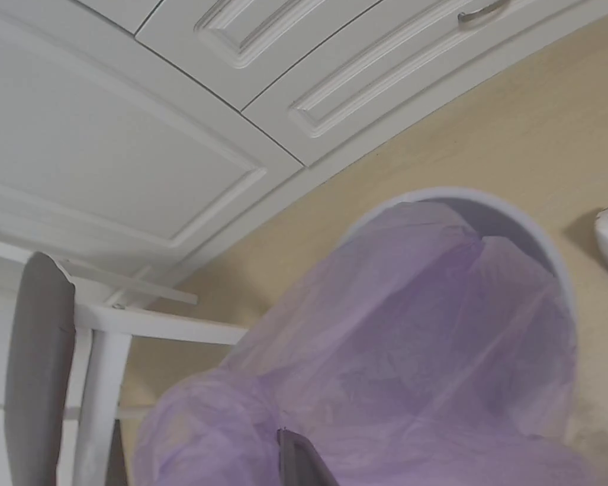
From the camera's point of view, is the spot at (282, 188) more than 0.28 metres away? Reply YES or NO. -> YES
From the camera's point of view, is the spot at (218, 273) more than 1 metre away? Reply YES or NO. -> NO
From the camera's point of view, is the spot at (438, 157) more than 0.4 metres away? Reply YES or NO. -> YES
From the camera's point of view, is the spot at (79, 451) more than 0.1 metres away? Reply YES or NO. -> YES
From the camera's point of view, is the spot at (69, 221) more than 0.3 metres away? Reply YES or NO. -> YES
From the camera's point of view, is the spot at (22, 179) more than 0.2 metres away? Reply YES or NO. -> YES
